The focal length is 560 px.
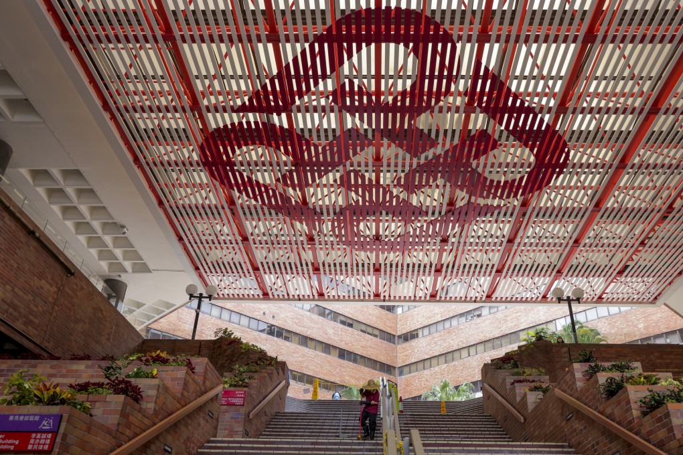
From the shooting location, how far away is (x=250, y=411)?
9.83m

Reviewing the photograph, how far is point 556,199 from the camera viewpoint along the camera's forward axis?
474 inches

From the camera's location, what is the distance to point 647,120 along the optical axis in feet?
31.6

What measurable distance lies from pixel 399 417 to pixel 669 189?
7167mm

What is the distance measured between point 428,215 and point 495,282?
437 centimetres

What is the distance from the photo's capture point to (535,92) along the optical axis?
903 centimetres

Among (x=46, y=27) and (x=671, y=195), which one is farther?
(x=671, y=195)

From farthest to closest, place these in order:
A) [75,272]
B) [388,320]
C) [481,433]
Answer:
1. [388,320]
2. [75,272]
3. [481,433]

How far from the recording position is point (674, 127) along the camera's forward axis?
967cm

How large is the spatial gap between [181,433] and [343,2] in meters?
6.46

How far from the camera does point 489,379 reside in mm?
12570

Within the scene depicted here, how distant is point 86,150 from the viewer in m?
11.6

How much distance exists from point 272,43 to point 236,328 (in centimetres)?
2489

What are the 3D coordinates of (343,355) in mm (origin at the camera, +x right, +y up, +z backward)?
(149, -8160, -35844)

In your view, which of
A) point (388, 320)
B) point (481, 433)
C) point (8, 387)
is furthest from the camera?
point (388, 320)

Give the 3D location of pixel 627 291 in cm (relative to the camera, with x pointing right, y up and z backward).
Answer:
(820, -183, -1614)

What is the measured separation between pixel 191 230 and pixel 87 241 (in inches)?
161

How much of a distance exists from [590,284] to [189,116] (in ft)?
38.7

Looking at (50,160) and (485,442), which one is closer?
(485,442)

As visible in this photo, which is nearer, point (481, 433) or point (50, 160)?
point (481, 433)

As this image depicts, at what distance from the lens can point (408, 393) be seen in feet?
122

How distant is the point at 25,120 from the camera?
35.2 ft

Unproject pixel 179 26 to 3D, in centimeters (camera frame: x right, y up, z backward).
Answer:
(-243, 303, -847)
